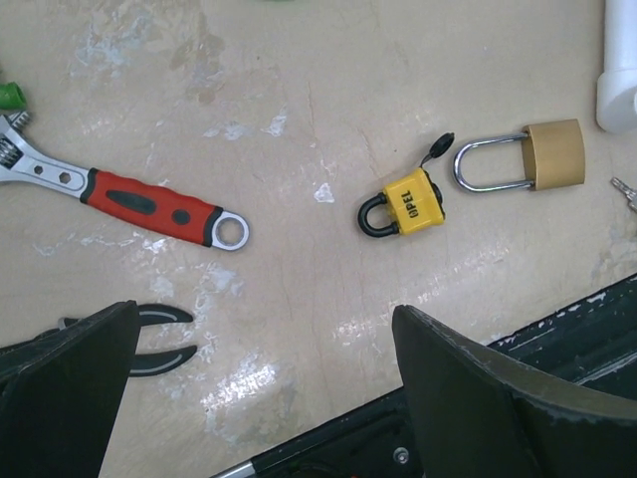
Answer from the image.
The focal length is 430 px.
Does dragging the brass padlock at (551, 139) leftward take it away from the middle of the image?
no
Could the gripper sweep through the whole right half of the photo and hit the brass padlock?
yes
